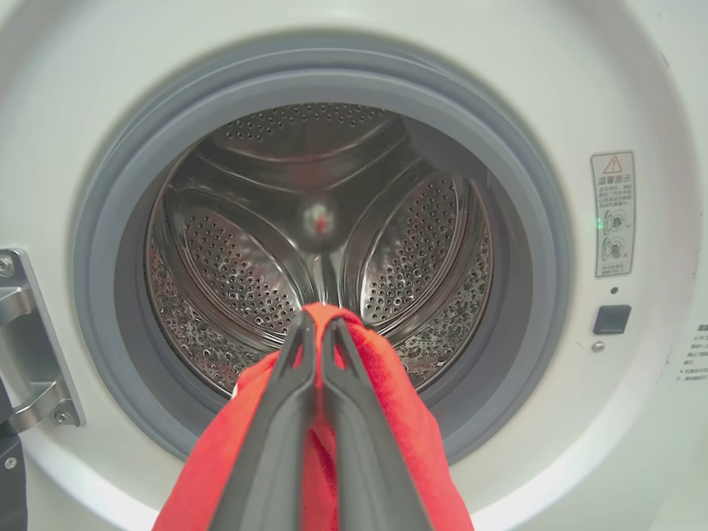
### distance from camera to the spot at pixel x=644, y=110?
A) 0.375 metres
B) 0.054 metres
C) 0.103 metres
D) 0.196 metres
D)

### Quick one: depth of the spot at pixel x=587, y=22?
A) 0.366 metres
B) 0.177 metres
B)

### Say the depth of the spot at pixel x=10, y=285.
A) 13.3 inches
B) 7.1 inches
B)

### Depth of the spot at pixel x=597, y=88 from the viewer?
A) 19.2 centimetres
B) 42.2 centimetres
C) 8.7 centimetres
A)

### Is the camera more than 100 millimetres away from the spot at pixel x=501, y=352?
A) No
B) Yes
B)

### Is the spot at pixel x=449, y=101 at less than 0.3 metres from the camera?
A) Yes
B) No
A)

